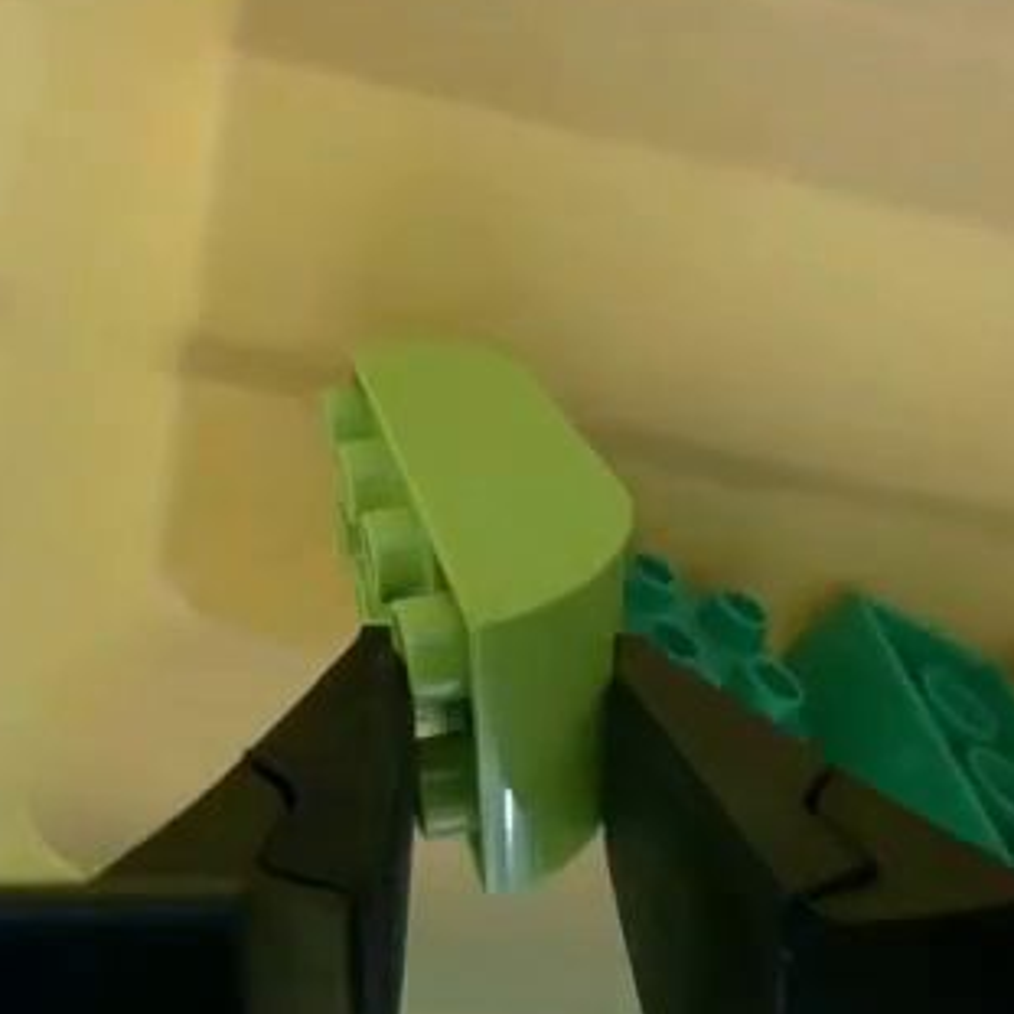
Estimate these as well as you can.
> Turn this picture upside down. Is the lime-green studded block seen at x=484, y=536 then on the right or left of the green block seen at x=917, y=715?
(A) right
(B) left
(A)
> If I tell you to grab whichever is farther left in the image, which do you take, the lime-green studded block seen at x=484, y=536 or the green block seen at x=917, y=715?
(A) the lime-green studded block
(B) the green block
(A)
